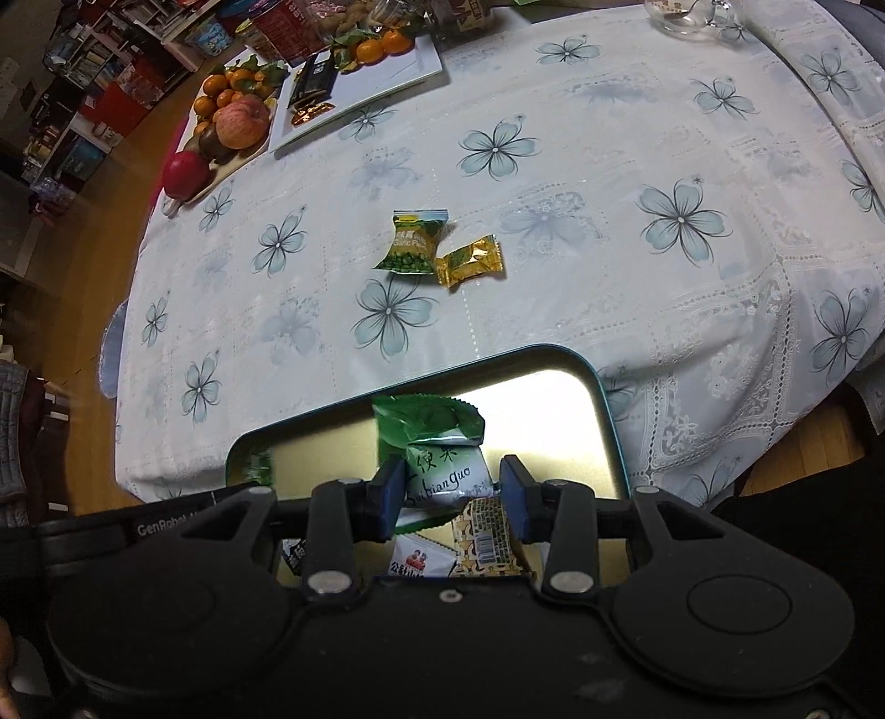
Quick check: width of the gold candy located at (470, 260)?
2.6 centimeters
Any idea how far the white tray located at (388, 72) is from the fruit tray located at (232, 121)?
22.5 centimeters
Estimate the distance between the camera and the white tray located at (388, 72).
44.6 centimeters
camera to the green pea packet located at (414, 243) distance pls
32.0 centimeters
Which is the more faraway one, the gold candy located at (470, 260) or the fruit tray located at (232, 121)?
the fruit tray
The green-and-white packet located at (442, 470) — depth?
13.8 centimeters
